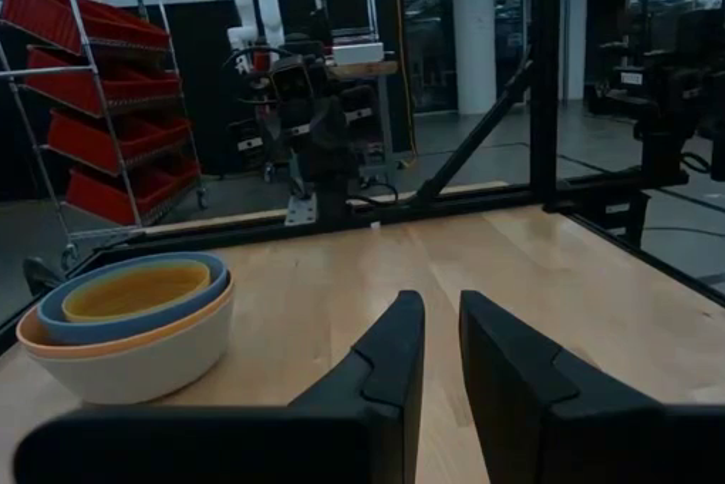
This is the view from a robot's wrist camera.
Does the hand have to go higher or lower in its camera image to point at the blue bowl at (x=67, y=333)?
A. up
B. down

B. down

How far away from the fingertips is the yellow bowl at (x=142, y=289)?
A. 444mm
B. 136mm
C. 245mm
D. 75mm

A. 444mm

How far must I translate sideways so my jaws align with the blue bowl at (x=67, y=333)?
A. 269mm left
B. 269mm right

A. 269mm left

Would the gripper still be short of the blue bowl at (x=67, y=333) after advancing 270mm in the direction it points?
A. No
B. Yes

A. No

